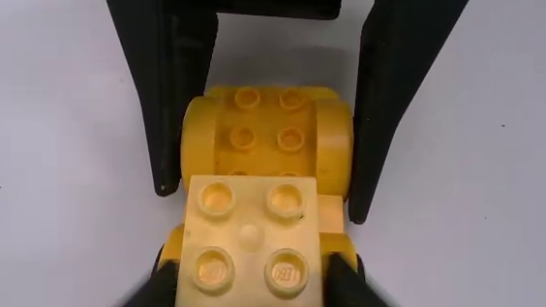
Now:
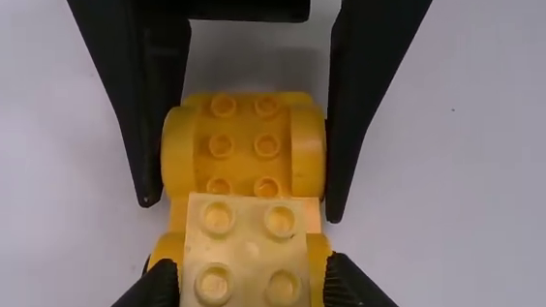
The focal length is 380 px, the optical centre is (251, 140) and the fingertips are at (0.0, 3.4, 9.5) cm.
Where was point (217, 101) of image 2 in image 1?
[241, 93]
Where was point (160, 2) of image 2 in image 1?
out of view
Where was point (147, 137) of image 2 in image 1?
[168, 125]
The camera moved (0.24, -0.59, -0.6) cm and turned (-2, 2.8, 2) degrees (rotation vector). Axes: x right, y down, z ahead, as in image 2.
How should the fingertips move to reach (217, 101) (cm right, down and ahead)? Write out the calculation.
Same point in image 1: (241, 93)
Lens distortion: small
Corrected for the turn = (241, 93) rotated by (2, -2.8, -2) degrees = (220, 80)
Shift in y = 80 - 101 = -21 px
Pixels from centre = 80 - 140 = -60 px
Depth = (focal length * move down - pixels from centre * move ahead) / shift = (380 * (-0.59) - (-60) * (-0.6)) / (-21) = (-224.2 - 36) / (-21) = -260.2 / (-21) = 12.4 cm
Right of the camera = (x - centre x) * depth / focal length = (217 - 251) * 12.4 / 380 = -1.1 cm
Down from the camera = (y - centre y) * depth / focal length = (101 - 140) * 12.4 / 380 = -1.3 cm
Offset = (right, down, depth) - fingertips = (-1.1, -1.3, 12.4) - (0.0, 3.4, 9.5) = (-1.1, -4.7, 2.9) cm
Would the fingertips close on that exact spot? no
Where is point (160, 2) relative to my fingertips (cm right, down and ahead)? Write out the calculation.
Same point in image 1: out of view, so can't triangulate
Depth by eye: about 12.8 cm
Right of the camera = (x - centre x) * depth / focal length = (160 - 251) * 12.8 / 380 = -3.1 cm
Down from the camera = (y - centre y) * depth / focal length = (2 - 140) * 12.8 / 380 = -4.6 cm
Offset = (right, down, depth) - fingertips = (-3.1, -4.6, 12.8) - (0.0, 3.4, 9.5) = (-3.1, -8.0, 3.3) cm
Would the fingertips close on that exact spot? no
